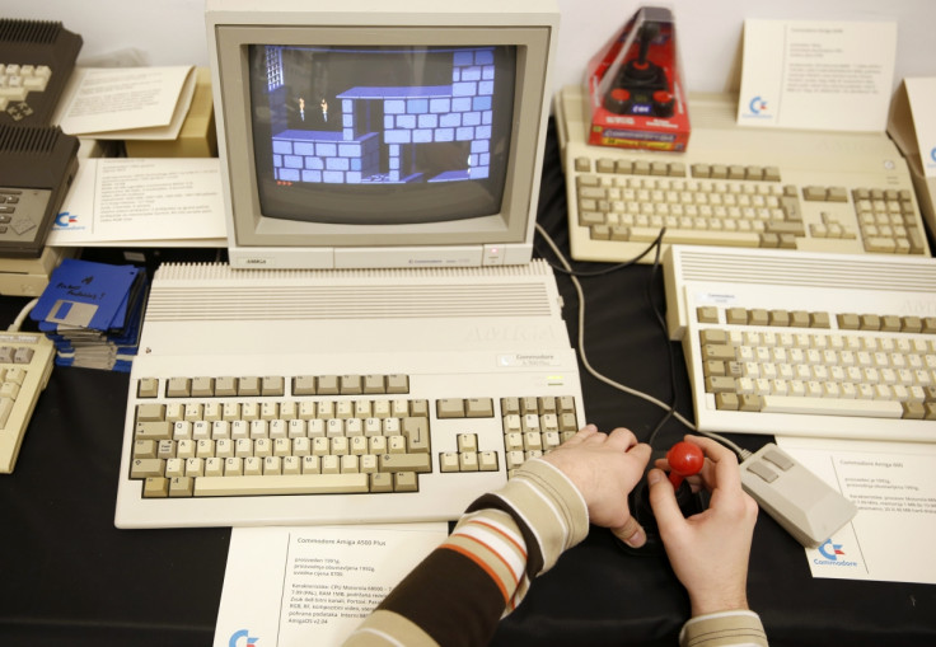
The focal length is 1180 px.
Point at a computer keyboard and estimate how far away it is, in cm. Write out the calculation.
Position in the image: (340, 392)
Endpoints: (126, 422), (576, 361)
Span in the image = √((576 - 126)² + (422 - 361)²) = 454 px
Actual span ≈ 46.7 cm
Distance from the camera = focal length · actual span / span in the image = 1180 · 46.7 / 454 = 121.4 cm
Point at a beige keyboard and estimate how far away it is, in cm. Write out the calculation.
Position in the image: (324, 436)
Endpoints: (134, 448), (576, 429)
Span in the image = √((576 - 134)² + (448 - 429)²) = 442 px
Actual span ≈ 44.3 cm
Distance from the camera = focal length · actual span / span in the image = 1180 · 44.3 / 442 = 118.3 cm
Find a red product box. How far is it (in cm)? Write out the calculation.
Position in the image: (639, 87)
Endpoints: (635, 148), (645, 6)
Span in the image = √((645 - 635)² + (148 - 6)²) = 142 px
Actual span ≈ 17.5 cm
Distance from the camera = focal length · actual span / span in the image = 1180 · 17.5 / 142 = 145.4 cm
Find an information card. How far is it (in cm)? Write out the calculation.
Position in the image: (817, 75)
Endpoints: (742, 78), (893, 73)
Span in the image = √((893 - 742)² + (78 - 73)²) = 151 px
Actual span ≈ 19.2 cm
Distance from the camera = focal length · actual span / span in the image = 1180 · 19.2 / 151 = 150.0 cm
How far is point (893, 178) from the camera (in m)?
1.457
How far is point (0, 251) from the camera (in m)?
1.235
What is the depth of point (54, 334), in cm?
125.3
